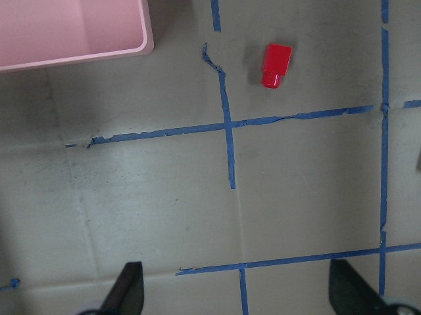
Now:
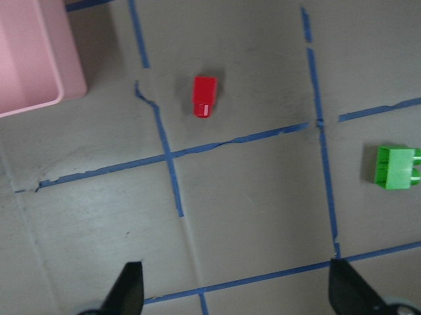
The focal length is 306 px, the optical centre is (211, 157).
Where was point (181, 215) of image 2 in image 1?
[233, 187]
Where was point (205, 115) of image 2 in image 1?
[274, 85]
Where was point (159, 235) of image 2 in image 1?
[207, 205]
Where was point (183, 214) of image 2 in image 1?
[235, 186]
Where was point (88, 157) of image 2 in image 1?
[146, 118]
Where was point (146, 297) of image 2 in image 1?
[185, 268]
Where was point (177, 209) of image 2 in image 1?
[230, 181]
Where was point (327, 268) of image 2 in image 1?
[370, 255]
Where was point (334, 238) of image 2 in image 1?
[382, 226]
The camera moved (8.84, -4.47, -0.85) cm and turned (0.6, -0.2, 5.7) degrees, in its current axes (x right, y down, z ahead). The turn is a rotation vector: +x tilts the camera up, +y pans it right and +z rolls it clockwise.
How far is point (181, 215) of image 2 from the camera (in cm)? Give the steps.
Match in image 1: (233, 187)
Lens distortion: small
With the camera's turn undone = (233, 187) rotated by (-0.6, 0.2, -5.7) degrees = (237, 188)
Shift in x = 237 - 181 = 56 px
Pixels from centre = 237 - 211 = 26 px
Depth = (focal length × move right - pixels from centre × move ahead) / shift = (306 × 8.84 - 26 × (-0.85)) / 56 = (2705.04 - (-22.1)) / 56 = 2727.14 / 56 = 48.7 cm
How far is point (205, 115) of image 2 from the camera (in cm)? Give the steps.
Match in image 1: (274, 85)
Lens distortion: small
With the camera's turn undone = (274, 85) rotated by (-0.6, 0.2, -5.7) degrees = (268, 82)
Shift in x = 268 - 205 = 63 px
Pixels from centre = 268 - 211 = 57 px
Depth = (focal length × move right - pixels from centre × move ahead) / shift = (306 × 8.84 - 57 × (-0.85)) / 63 = (2705.04 - (-48.45)) / 63 = 2753.49 / 63 = 43.7 cm
